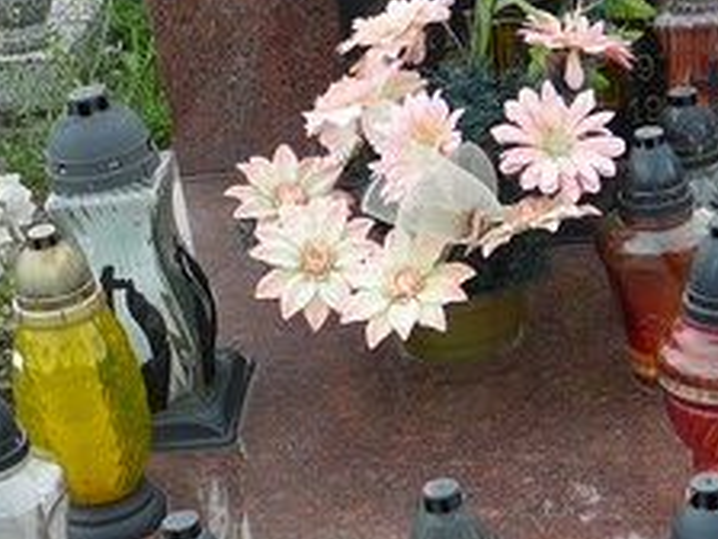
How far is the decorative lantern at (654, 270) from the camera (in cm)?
218.1
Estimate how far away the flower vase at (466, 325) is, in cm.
237.4
